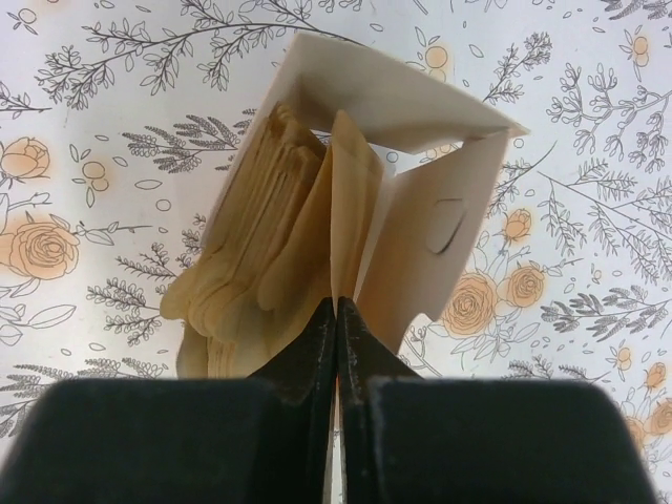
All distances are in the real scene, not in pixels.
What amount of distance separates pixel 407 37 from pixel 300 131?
13.0 cm

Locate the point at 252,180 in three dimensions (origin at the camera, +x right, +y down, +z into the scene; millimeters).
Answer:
(-25, -21, 116)

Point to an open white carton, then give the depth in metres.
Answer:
(441,225), 0.134 metres

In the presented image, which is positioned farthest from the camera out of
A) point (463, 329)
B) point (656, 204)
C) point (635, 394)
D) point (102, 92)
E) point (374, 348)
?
point (635, 394)

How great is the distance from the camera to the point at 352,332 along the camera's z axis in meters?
0.11

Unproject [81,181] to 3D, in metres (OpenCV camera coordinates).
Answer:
(-0.115, -0.034, 0.181)

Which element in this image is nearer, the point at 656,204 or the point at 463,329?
the point at 463,329

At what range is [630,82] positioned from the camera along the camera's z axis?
0.822 feet

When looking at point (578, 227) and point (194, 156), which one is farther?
point (578, 227)

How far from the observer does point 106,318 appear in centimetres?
19.3

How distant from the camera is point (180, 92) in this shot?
18.6 cm

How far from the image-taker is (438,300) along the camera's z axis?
0.12 meters

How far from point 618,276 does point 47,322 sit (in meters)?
0.33

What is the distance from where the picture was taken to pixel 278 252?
4.69 inches

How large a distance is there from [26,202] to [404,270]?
164 millimetres

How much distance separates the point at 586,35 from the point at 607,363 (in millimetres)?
214

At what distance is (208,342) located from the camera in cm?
12.1

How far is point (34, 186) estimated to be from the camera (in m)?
0.18
